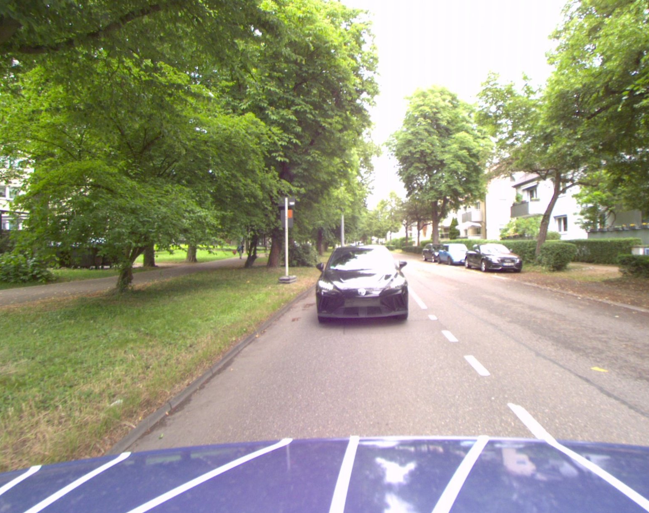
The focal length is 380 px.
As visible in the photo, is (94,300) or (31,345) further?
(94,300)

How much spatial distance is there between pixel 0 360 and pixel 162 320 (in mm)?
2644

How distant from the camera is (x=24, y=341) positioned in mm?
6005

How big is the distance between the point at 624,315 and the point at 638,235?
47.9 ft

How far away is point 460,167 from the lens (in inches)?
1206

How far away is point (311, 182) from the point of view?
56.2ft

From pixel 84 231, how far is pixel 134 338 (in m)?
1.95

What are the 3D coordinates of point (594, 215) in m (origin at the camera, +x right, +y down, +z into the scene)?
(16.92, -2.57, 22.40)

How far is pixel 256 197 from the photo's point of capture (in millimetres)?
11295

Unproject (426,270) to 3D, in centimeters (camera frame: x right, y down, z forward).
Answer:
(585, 78, 2106)

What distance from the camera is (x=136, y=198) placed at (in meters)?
7.99

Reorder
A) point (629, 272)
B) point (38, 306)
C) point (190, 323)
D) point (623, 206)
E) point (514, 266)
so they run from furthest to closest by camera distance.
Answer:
point (514, 266) → point (623, 206) → point (629, 272) → point (38, 306) → point (190, 323)

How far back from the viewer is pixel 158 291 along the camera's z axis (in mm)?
12018

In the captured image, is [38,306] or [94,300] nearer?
[38,306]

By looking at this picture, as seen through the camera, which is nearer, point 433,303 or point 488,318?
point 488,318

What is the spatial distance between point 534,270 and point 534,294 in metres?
7.68

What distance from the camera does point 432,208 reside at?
122 feet

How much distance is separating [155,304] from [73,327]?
8.85ft

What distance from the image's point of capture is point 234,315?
27.2ft

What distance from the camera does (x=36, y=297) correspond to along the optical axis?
11.0 m

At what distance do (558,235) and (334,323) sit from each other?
2642cm

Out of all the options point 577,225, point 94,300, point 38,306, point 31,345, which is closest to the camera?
point 31,345

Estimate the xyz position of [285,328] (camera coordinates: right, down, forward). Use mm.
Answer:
(-741, 1466, 7975)
